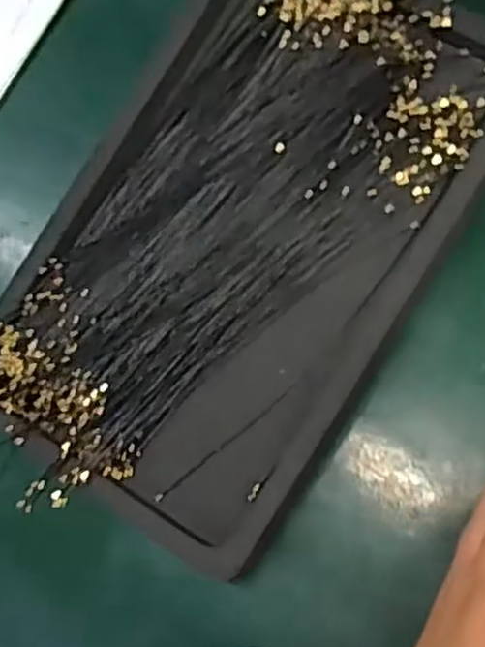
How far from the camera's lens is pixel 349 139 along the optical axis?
306mm

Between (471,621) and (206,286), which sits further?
(206,286)

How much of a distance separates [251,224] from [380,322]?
0.229 ft

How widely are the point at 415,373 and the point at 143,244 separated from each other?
0.129m

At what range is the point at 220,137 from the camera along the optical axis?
1.075ft

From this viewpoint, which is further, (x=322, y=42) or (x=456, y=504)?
(x=322, y=42)

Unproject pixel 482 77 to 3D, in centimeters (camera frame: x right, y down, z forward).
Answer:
(10.0, -10.0, 30.3)

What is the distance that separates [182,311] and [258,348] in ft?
0.118

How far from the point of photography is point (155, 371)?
12.12 inches

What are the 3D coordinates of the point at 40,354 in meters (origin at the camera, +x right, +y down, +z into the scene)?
(-0.084, 0.015, 0.318)

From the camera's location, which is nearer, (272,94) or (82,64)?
(272,94)

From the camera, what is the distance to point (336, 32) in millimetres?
314

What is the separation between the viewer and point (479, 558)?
0.721 ft

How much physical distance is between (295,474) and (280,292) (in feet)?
0.253

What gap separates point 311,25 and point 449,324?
0.449 ft

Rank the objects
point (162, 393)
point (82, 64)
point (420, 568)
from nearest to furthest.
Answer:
point (420, 568)
point (162, 393)
point (82, 64)

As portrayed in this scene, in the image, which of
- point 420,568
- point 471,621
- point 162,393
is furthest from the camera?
point 162,393

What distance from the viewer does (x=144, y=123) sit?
1.120 ft

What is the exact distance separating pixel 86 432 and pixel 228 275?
8.8 cm

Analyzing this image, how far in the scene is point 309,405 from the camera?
28.2 centimetres

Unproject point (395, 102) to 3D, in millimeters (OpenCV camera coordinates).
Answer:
(64, -89, 307)

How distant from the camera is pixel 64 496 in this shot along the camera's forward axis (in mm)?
298

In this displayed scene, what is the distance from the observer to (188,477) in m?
0.295
